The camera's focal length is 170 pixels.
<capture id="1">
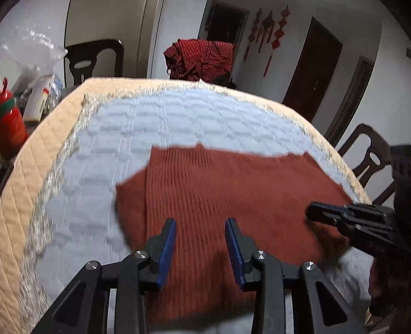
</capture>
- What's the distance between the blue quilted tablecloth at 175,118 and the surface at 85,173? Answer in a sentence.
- They're about 19.2 cm apart.
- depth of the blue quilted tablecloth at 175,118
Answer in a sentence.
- The depth is 30.6 cm.
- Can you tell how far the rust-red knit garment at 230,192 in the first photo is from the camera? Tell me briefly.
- Close to 18.1 cm.
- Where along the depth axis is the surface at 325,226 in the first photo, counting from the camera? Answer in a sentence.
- It's 17.6 cm away.
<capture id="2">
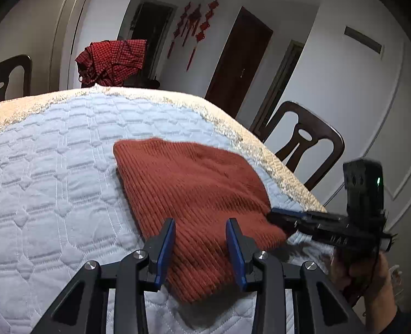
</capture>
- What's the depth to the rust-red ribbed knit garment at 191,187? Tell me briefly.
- Close to 16.3 cm.
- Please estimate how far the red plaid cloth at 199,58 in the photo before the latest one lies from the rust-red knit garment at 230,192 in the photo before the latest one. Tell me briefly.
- About 101.9 cm.
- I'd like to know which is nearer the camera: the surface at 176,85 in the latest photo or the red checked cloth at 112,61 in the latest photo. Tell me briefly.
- the red checked cloth at 112,61 in the latest photo
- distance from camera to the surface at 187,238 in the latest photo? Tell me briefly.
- Looks like 12.0 cm.
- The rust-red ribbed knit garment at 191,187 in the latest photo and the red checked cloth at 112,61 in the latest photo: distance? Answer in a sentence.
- It comes to 102.3 cm.
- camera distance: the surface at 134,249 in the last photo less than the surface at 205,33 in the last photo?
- yes
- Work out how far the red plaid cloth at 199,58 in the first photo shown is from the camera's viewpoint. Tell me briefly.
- Somewhere near 90.5 cm.
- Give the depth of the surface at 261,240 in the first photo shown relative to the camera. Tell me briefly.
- 14.3 cm from the camera.
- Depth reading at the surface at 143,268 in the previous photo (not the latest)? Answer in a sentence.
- It's 6.7 cm away.
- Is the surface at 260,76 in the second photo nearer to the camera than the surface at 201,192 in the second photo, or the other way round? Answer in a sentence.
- The surface at 201,192 in the second photo is in front.
